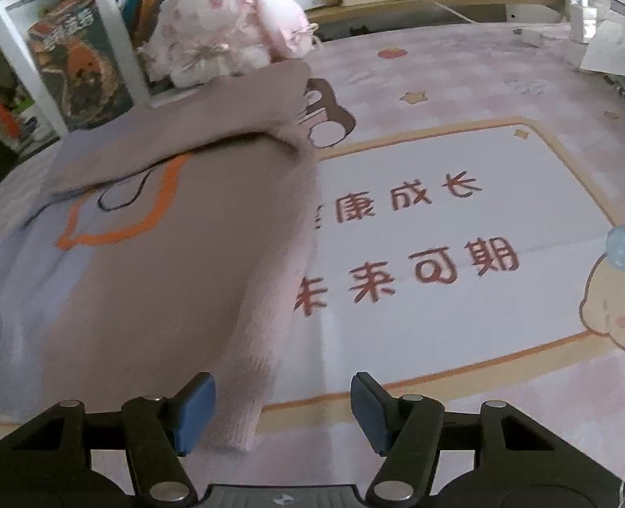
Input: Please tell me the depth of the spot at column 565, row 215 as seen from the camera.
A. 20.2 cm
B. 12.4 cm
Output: A.
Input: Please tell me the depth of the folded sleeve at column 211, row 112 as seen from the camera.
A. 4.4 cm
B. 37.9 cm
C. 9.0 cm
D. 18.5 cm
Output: B.
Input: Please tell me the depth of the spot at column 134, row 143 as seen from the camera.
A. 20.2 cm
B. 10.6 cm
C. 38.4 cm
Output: C.
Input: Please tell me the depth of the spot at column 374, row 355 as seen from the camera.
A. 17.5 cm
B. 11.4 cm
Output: A.
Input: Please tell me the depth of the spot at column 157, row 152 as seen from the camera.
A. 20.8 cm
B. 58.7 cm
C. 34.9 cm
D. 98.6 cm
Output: C.
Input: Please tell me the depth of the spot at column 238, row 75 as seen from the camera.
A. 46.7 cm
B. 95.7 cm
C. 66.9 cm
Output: A.
